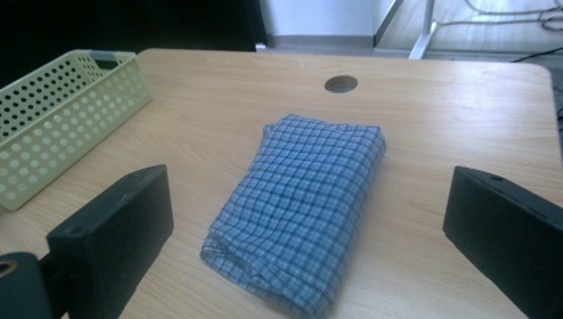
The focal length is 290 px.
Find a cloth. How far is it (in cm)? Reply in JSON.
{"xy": [304, 202], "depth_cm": 25.7}
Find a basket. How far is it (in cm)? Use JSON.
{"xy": [63, 113], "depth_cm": 40.4}
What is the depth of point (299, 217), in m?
0.25
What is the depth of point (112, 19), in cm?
107.2
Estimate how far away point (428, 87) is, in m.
0.39
